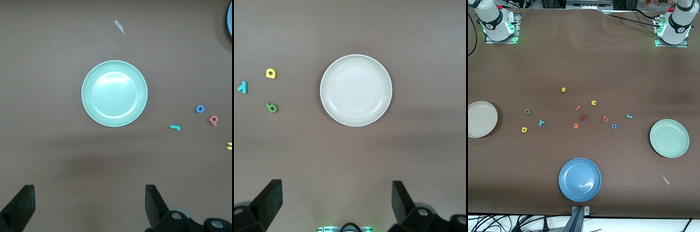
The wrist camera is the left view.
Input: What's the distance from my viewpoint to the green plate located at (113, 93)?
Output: 57.6 centimeters
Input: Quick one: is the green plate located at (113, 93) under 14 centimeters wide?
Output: no
